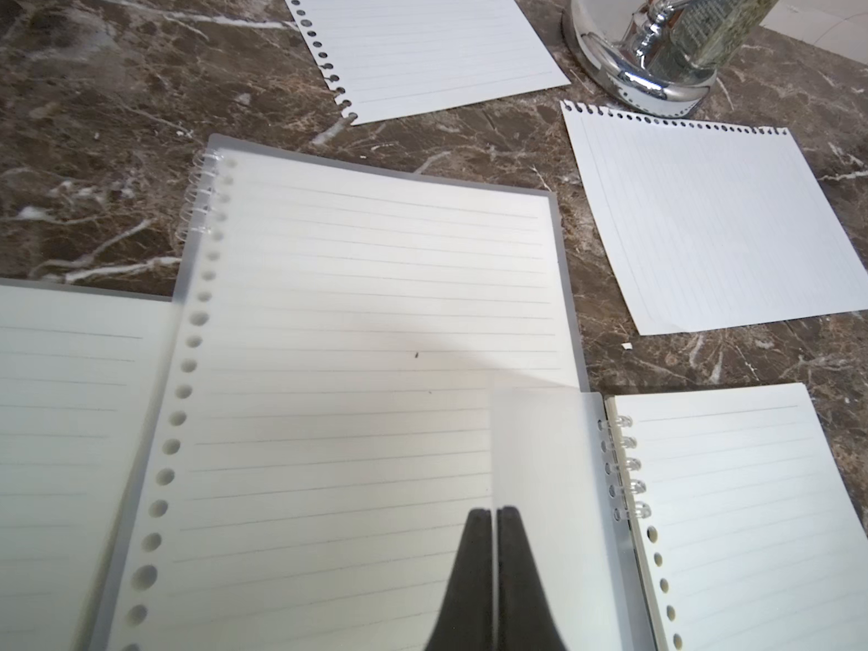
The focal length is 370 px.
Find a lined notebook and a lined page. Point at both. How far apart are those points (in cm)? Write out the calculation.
Lined notebook: at (374, 289), depth: about 18.2 cm
Lined page: at (414, 50), depth: about 25.9 cm
Gap in the image plane: about 16.2 cm
Depth gap = 25.9 - 18.2 = 7.7 cm
Total distance = sqrt(gap in the image plane^2 + depth gap^2) = sqrt(16.2^2 + 7.7^2) = 17.9 cm
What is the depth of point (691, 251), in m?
0.262
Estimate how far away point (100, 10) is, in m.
0.203
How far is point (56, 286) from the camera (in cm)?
15.0
